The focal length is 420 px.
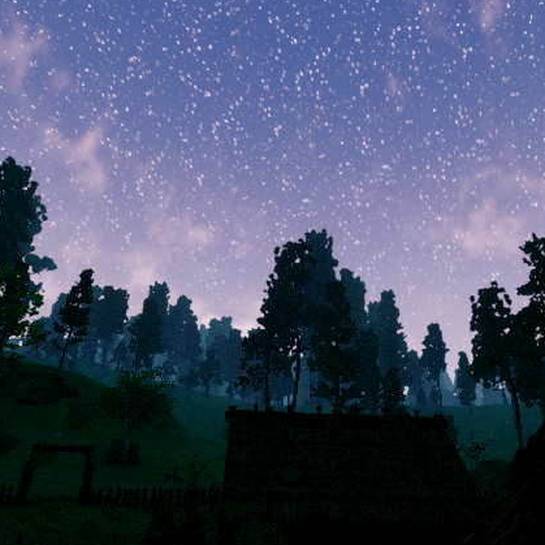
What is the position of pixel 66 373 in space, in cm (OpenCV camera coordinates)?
(-2961, 1483, 6144)

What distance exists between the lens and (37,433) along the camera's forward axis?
51.0 m

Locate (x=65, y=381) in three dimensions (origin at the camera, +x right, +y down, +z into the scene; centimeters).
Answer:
(-2830, 1516, 5836)

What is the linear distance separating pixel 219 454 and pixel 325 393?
21362 mm

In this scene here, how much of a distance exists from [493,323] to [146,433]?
5596cm

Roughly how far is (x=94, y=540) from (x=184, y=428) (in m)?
47.3

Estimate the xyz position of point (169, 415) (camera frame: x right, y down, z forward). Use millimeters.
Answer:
(-16594, 23494, 68540)

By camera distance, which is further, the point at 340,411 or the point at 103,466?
the point at 103,466

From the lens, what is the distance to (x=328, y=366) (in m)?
73.4

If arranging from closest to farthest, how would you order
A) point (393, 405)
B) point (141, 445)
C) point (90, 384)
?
point (141, 445) < point (90, 384) < point (393, 405)

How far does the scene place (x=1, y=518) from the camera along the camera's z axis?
23971 millimetres

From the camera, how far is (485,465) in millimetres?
55606

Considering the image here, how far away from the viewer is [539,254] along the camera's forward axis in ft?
212

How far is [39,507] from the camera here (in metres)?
27.2

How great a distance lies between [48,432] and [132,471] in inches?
590

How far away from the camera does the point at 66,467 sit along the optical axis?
43292 mm

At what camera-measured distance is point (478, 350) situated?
218ft

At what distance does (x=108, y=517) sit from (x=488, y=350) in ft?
203

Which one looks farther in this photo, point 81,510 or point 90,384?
point 90,384

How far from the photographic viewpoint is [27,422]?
173 ft

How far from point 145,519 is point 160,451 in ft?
94.0

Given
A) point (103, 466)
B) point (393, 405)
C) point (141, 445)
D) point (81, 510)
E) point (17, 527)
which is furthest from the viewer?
point (393, 405)

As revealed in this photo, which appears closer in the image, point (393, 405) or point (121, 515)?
point (121, 515)
